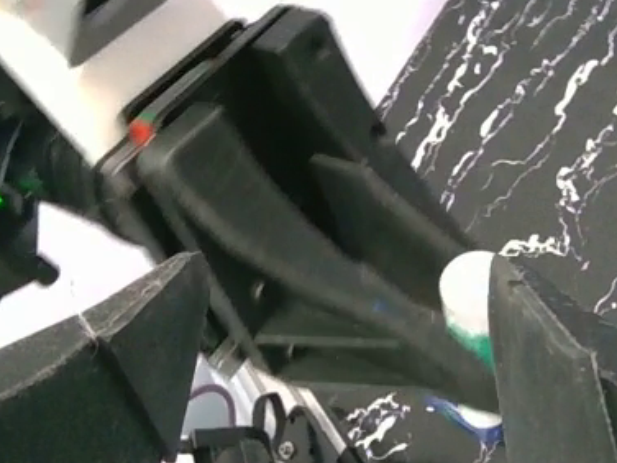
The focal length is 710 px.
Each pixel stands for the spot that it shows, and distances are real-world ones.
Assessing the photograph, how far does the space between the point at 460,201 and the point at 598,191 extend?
0.421 ft

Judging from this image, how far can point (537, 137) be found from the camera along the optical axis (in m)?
0.559

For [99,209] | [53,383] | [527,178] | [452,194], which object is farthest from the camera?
[452,194]

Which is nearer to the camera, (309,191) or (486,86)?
(309,191)

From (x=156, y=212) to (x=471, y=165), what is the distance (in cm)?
44.7

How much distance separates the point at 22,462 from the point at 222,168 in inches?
4.55

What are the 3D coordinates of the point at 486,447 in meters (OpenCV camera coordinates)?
(0.128, 0.153, 0.505)

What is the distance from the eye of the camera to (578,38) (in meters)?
0.559

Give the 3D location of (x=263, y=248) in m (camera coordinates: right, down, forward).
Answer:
(-0.011, 0.004, 0.188)

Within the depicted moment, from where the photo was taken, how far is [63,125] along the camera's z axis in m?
0.187

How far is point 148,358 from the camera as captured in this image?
112mm

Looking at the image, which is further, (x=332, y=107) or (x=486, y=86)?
(x=486, y=86)

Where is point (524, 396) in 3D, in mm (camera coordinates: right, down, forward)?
(33, 25, 109)

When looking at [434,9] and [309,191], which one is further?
[434,9]

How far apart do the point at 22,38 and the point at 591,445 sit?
15.1 centimetres

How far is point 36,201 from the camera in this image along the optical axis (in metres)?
0.280

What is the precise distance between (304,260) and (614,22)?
17.98 inches

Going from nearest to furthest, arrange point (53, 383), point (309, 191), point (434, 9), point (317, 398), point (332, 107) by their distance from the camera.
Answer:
point (53, 383)
point (332, 107)
point (309, 191)
point (317, 398)
point (434, 9)

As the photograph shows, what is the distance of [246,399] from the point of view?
688 millimetres

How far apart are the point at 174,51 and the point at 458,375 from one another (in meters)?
0.119

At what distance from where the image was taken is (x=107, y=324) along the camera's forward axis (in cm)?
10.6

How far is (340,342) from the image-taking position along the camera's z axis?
21.4 cm

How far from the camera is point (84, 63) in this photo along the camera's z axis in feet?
0.589
